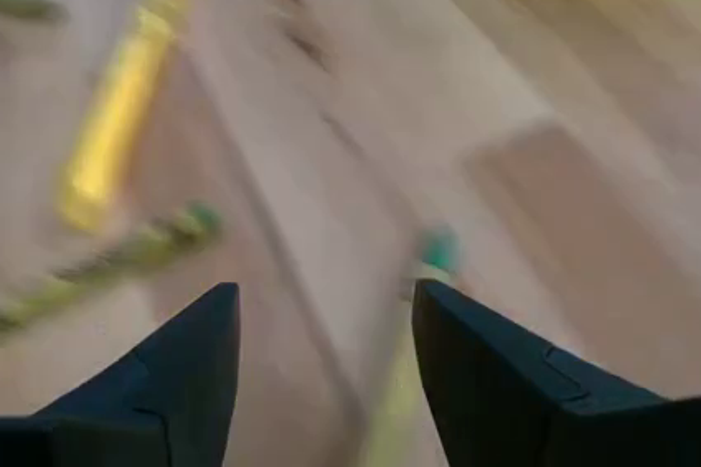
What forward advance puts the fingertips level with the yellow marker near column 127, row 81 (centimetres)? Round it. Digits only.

10

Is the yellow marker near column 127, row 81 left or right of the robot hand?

left

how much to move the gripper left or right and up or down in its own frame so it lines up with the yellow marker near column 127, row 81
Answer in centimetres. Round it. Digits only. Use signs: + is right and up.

[-6, 3]

